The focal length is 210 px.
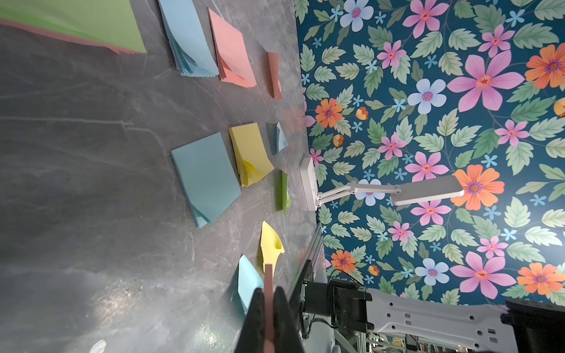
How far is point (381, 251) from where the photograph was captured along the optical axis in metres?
0.74

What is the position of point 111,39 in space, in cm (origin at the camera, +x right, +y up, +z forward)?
(-11.2, 8.4, 13.1)

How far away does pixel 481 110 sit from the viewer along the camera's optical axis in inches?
22.92

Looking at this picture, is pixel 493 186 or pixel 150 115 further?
pixel 493 186

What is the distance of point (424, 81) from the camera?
23.94 inches

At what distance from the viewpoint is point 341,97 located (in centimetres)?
68.4

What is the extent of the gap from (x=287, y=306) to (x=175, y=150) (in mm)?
159

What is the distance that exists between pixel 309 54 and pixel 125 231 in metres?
0.71

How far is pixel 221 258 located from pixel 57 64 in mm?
200

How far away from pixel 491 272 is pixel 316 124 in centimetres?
67.2

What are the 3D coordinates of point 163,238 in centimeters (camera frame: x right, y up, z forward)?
(-9.9, -4.8, 16.7)

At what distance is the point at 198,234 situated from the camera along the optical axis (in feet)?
0.67

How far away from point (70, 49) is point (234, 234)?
0.21 m

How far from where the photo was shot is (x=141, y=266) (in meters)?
0.15

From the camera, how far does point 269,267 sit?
0.10m

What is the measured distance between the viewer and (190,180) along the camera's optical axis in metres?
0.20

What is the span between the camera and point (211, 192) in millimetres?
225

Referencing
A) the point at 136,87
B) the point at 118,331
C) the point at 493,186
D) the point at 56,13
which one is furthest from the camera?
the point at 493,186

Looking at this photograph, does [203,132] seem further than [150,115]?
Yes

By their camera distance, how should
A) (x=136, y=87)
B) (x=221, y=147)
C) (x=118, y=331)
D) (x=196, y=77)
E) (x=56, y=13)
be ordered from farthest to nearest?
1. (x=221, y=147)
2. (x=196, y=77)
3. (x=136, y=87)
4. (x=118, y=331)
5. (x=56, y=13)

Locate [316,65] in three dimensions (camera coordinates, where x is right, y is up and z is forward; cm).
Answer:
(10.6, 33.8, 68.6)

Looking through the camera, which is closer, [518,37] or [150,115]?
[150,115]

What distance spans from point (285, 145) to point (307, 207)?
0.751 feet
